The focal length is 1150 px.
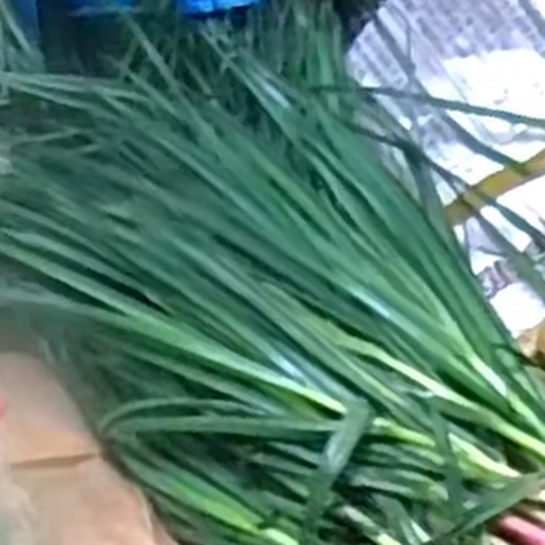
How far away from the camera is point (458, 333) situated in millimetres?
730

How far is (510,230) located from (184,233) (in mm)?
224

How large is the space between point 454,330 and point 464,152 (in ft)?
0.648

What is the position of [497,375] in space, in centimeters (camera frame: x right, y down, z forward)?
(13.9, 6.3, 70.4)

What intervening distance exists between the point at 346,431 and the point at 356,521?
5.3cm

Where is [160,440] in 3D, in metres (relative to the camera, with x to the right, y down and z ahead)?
(-0.073, 0.109, 0.750)

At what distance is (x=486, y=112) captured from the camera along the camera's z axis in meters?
0.897

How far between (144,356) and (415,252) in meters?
0.195

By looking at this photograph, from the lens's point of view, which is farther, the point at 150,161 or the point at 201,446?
the point at 150,161

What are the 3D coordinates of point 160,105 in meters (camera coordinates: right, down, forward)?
(-0.084, -0.125, 0.906)

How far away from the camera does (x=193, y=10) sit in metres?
0.920

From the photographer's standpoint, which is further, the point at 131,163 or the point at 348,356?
the point at 131,163

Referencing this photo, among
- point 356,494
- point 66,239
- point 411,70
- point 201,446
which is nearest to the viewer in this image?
point 356,494

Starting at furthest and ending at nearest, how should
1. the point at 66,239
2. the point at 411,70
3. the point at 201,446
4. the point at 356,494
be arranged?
the point at 411,70 → the point at 66,239 → the point at 201,446 → the point at 356,494

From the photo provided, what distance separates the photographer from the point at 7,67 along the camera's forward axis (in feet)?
2.964

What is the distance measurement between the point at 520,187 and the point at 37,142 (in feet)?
1.196

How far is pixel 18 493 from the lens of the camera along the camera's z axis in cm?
70.5

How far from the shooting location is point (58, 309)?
78.9cm

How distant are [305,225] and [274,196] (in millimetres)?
36

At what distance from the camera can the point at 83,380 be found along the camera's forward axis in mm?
786

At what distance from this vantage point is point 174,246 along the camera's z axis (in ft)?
2.506

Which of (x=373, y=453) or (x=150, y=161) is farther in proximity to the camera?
(x=150, y=161)

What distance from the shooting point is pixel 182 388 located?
0.744 metres
